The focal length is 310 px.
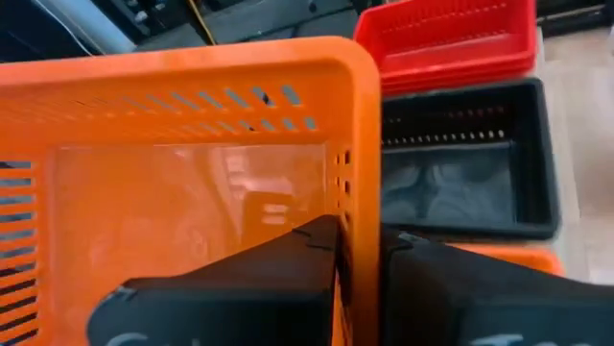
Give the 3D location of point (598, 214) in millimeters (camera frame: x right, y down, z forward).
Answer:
(308, 41, 329)

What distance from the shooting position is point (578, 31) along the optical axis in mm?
465

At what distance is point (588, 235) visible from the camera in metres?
0.323

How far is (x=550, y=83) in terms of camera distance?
449 mm

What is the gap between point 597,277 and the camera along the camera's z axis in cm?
30.1

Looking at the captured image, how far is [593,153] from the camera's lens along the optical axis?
36.6 cm

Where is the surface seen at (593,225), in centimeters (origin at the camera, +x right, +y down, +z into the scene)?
(30.1, 5.2, 32.7)

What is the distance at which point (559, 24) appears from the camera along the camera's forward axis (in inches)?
18.92

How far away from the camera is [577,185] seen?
35.5 centimetres

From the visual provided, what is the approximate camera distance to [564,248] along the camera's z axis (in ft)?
1.077

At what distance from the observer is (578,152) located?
0.375m

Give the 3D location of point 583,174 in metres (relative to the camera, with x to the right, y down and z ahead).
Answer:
(0.319, -0.002, 0.358)
